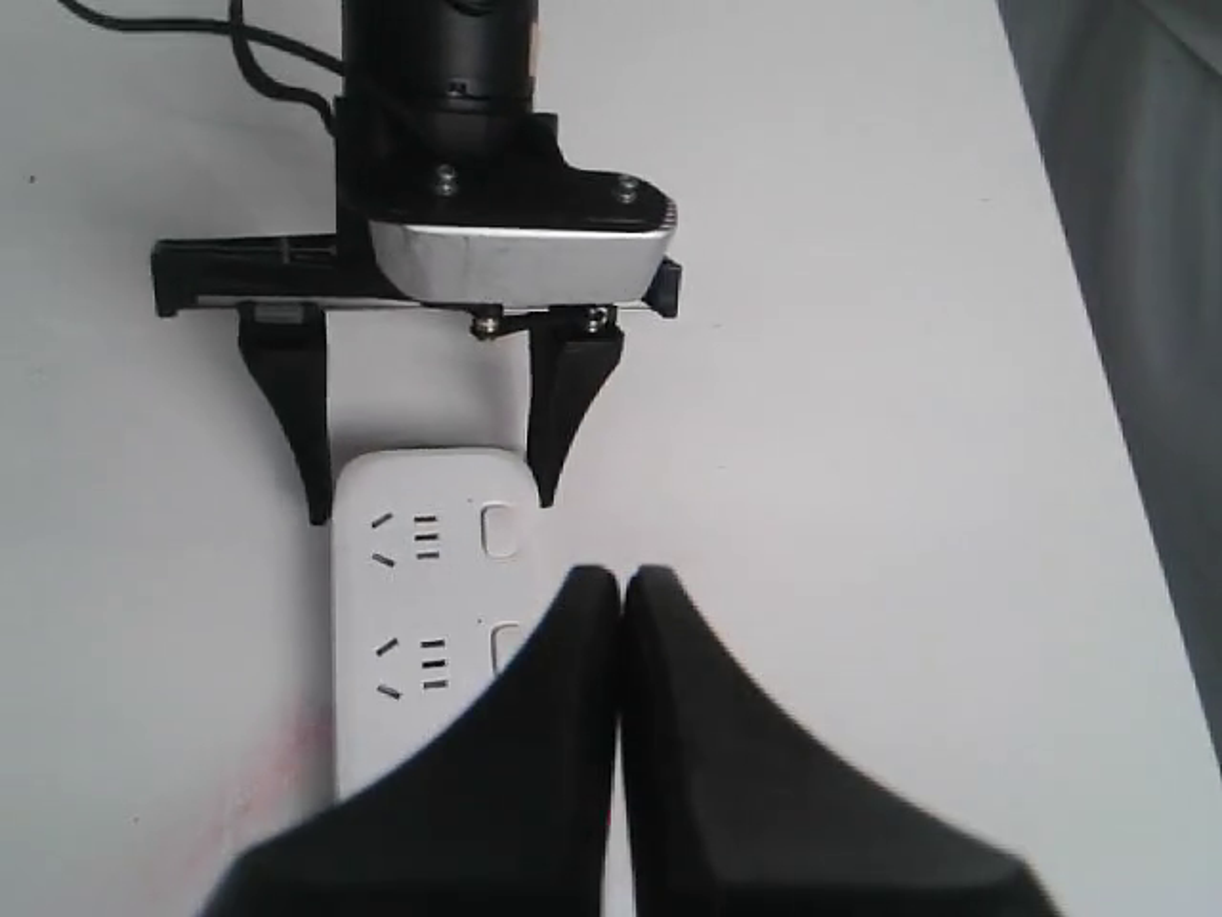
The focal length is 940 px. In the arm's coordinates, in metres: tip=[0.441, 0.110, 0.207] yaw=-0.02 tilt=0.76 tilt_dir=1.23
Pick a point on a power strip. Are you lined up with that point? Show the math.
Power strip: at (440, 587)
Spot straight below the gripper: (407, 741)
Offset right in the image ~ 0.004 m
Offset up in the image ~ 0.049 m
Image right, in the arm's axes = (cos(yaw), sin(yaw)) = (cos(-0.02), sin(-0.02)) = (1.000, -0.020)
Image up, in the arm's axes = (-sin(yaw), cos(yaw)) = (0.020, 1.000)
Move = offset right * image right + offset up * image up = 0.004 * (1.000, -0.020) + 0.049 * (0.020, 1.000) = (0.005, 0.049) m
New position = tip + move = (0.441, 0.110) + (0.005, 0.049) = (0.446, 0.159) m
Length of the move = sqrt(0.005**2 + 0.049**2) = 0.049 m
Lined up (within 0.02 m)? 0.049 >= 0.02, so no
